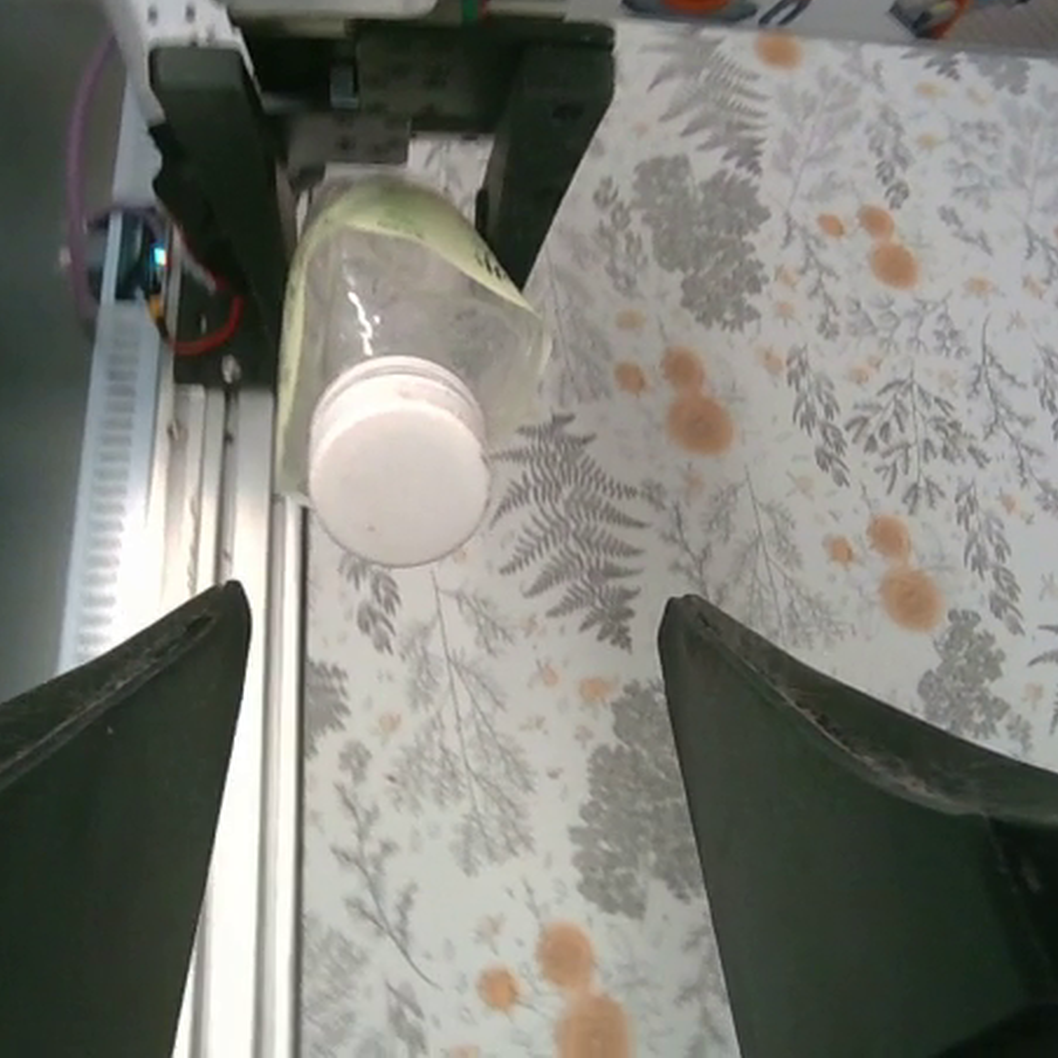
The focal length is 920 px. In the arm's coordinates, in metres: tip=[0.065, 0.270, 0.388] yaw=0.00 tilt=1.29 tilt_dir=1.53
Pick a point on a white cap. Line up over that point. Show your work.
White cap: pixel (396, 466)
Where the gripper would land: (358, 810)
Gap right in the picture ≈ -0.011 m, ignoring height (the point only appears right of the landing spot because of the viewpoint)
Gap up in the picture ≈ 0.020 m
Picture right, in the arm's axes = (cos(yaw), sin(yaw)) = (cos(0.00), sin(0.00)) = (1.000, 0.000)
Picture up, in the arm's axes = (-sin(yaw), cos(yaw)) = (0.000, 1.000)
Move = gap right * picture right + gap up * picture up = -0.011 * (1.000, 0.000) + 0.020 * (0.000, 1.000) = (-0.011, 0.020) m
New position = tip + move = (0.065, 0.270) + (-0.011, 0.020) = (0.054, 0.290) m
Distance to move = sqrt((-0.011)^2 + 0.020^2) = 0.023 m
Lined up already (within 0.02 m)? 0.023 >= 0.02, so no
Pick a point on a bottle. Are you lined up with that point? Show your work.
Bottle: pixel (413, 310)
Where the gripper would land: (358, 810)
Gap right in the picture ≈ -0.008 m, ignoring height (the point only appears right of the landing spot because of the viewpoint)
Gap up in the picture ≈ 0.059 m
Picture right, in the arm's axes = (cos(yaw), sin(yaw)) = (cos(0.00), sin(0.00)) = (1.000, 0.000)
Picture up, in the arm's axes = (-sin(yaw), cos(yaw)) = (0.000, 1.000)
Move = gap right * picture right + gap up * picture up = -0.008 * (1.000, 0.000) + 0.059 * (0.000, 1.000) = (-0.008, 0.059) m
New position = tip + move = (0.065, 0.270) + (-0.008, 0.059) = (0.057, 0.329) m
Distance to move = sqrt((-0.008)^2 + 0.059^2) = 0.060 m
Lined up (within 0.02 m)? 0.060 >= 0.02, so no
